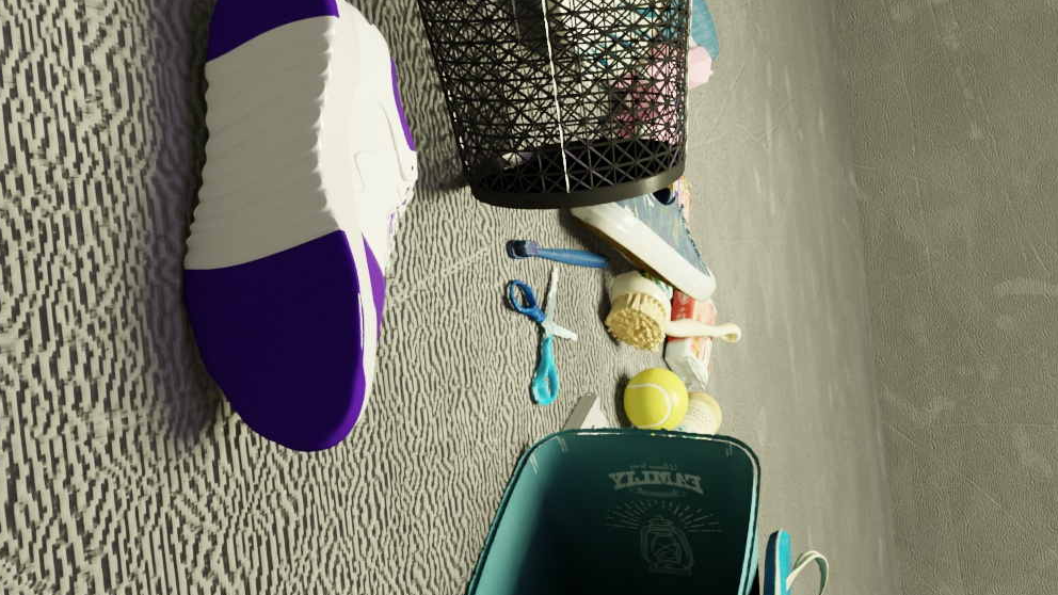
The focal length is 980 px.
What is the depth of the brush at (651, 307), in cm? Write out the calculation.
Edges: (613, 278), (734, 342)
Physical size across the line of sight ≈ 14.8 cm
Size in the image = √((734 - 613)² + (342 - 278)²) = 137 px
Depth = focal length × physical size / size in the image = 980 × 14.8 / 137 = 105.9 cm
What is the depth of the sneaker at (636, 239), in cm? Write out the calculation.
Edges: (673, 182), (710, 298)
Physical size across the line of sight ≈ 12.2 cm
Size in the image = √((710 - 673)² + (298 - 182)²) = 122 px
Depth = focal length × physical size / size in the image = 980 × 12.2 / 122 = 98.0 cm
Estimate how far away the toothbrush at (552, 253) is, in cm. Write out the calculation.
Edges: (506, 247), (608, 260)
Physical size across the line of sight ≈ 9.2 cm
Size in the image = √((608 - 506)² + (260 - 247)²) = 103 px
Depth = focal length × physical size / size in the image = 980 × 9.2 / 103 = 87.5 cm
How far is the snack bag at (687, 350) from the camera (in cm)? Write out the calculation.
Edges: (704, 301), (691, 389)
Physical size across the line of sight ≈ 10.7 cm
Size in the image = √((704 - 691)² + (389 - 301)²) = 89 px
Depth = focal length × physical size / size in the image = 980 × 10.7 / 89 = 117.8 cm
